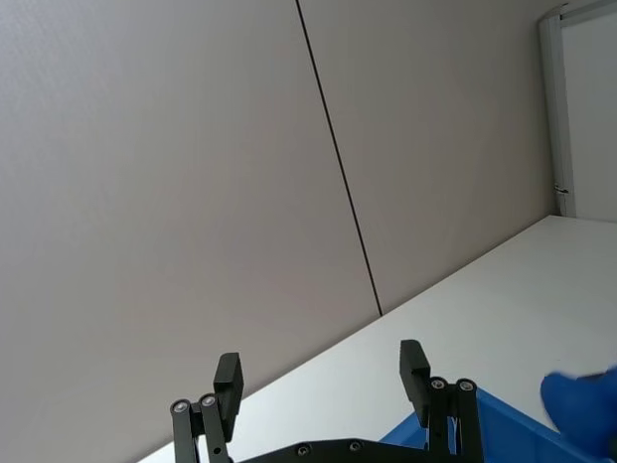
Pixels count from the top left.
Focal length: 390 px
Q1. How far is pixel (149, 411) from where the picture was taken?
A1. It's about 461 millimetres away.

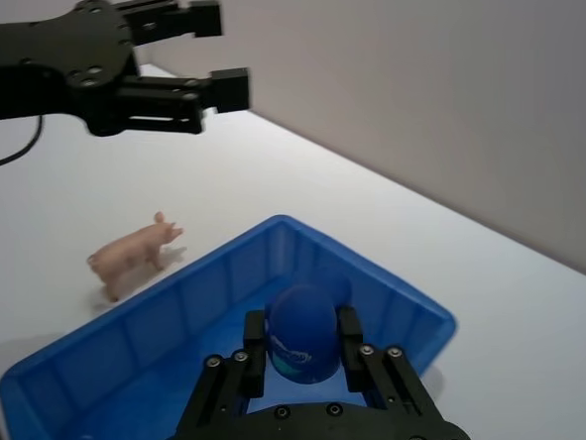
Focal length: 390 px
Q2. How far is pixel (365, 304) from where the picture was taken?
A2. It's about 321 millimetres away.

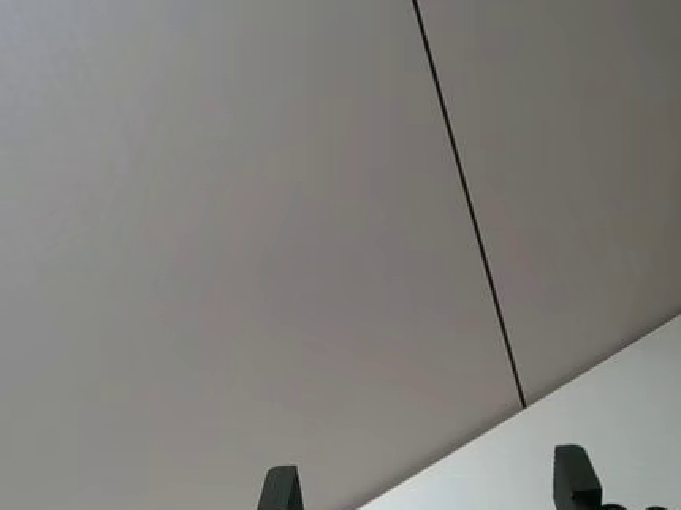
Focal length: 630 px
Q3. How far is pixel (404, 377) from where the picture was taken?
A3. It's about 535 millimetres away.

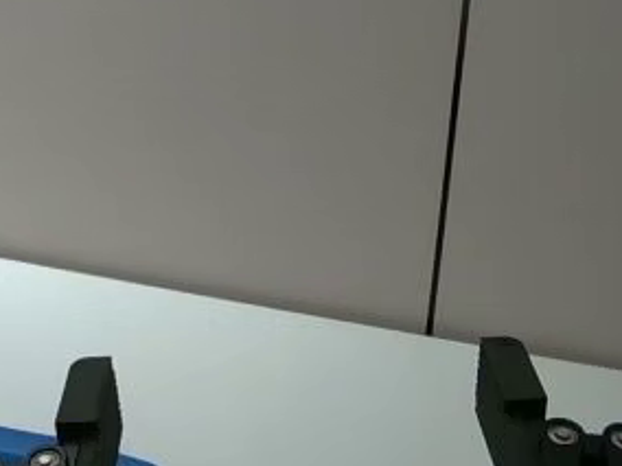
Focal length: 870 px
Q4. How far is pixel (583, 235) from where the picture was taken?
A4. It's about 527 millimetres away.

